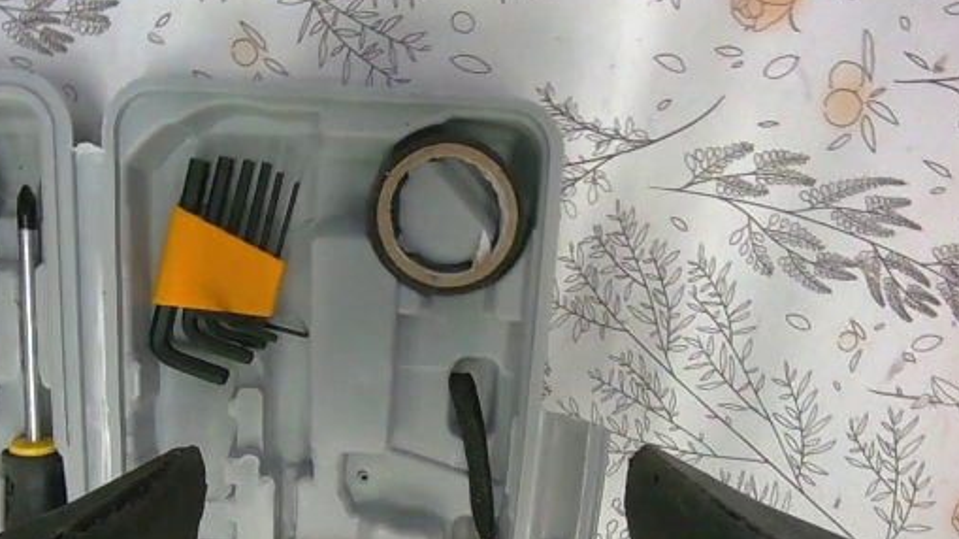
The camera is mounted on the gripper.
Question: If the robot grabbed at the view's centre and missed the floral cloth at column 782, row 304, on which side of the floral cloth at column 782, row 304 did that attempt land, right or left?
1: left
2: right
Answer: 1

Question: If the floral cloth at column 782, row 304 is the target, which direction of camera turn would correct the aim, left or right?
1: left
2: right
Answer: 2

